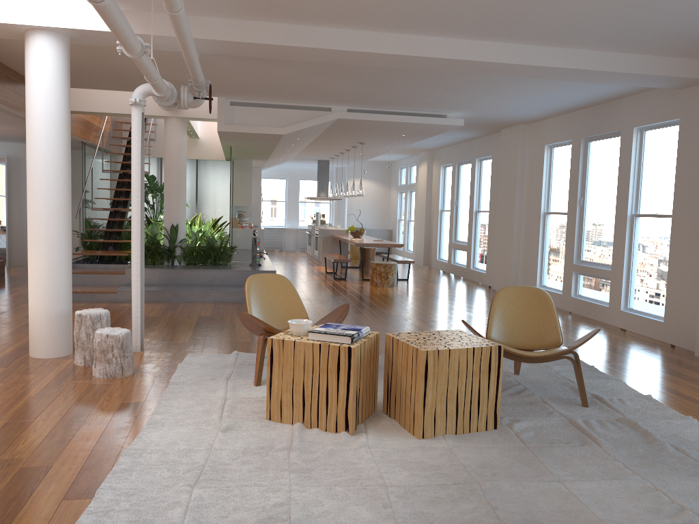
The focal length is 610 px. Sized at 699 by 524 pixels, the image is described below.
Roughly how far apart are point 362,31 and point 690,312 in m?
4.21

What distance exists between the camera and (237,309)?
758cm

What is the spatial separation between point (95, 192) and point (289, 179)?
7.69 m

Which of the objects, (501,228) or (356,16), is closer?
(356,16)

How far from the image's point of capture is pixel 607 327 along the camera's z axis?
7165mm

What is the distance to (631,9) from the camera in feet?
14.4

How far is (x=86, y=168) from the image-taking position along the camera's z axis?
1034 cm

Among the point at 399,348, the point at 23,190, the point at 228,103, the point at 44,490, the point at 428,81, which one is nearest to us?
the point at 44,490

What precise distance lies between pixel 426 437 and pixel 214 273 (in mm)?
5765

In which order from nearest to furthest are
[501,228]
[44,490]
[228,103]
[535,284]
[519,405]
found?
1. [44,490]
2. [519,405]
3. [228,103]
4. [535,284]
5. [501,228]

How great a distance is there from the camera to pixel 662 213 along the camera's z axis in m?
6.63

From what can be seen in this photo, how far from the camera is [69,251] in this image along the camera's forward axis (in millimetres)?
5033

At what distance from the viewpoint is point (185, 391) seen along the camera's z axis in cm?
419

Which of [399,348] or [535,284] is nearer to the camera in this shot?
[399,348]

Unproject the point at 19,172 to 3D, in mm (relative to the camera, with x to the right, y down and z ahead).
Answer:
(-6327, -1721, 11604)

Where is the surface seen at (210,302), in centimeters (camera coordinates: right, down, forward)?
(-184, 54, 804)

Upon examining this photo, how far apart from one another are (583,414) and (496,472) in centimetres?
122

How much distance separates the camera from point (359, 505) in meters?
2.65

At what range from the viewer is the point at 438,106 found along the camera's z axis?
26.7ft

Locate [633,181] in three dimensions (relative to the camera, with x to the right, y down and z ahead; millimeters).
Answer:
(3287, -938, 7017)

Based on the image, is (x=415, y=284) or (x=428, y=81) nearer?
(x=428, y=81)

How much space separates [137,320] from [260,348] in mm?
1447

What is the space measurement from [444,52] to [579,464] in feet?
11.7
